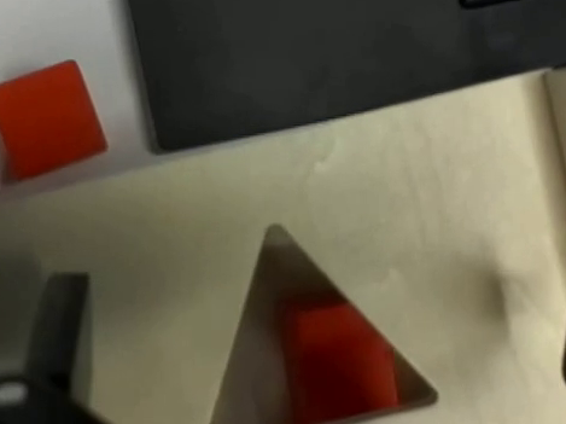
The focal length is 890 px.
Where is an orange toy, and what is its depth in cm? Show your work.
Pixel: (42, 105)
Edges: (29, 73), (62, 167)
Size in the image = √((62 - 29)² + (167 - 73)²) = 100 px
True size ≈ 3.0 cm
Depth = focal length · true size / size in the image = 890 · 3.0 / 100 = 26.7 cm
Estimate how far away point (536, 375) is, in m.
0.17
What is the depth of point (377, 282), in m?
0.17
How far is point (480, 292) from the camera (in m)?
0.17
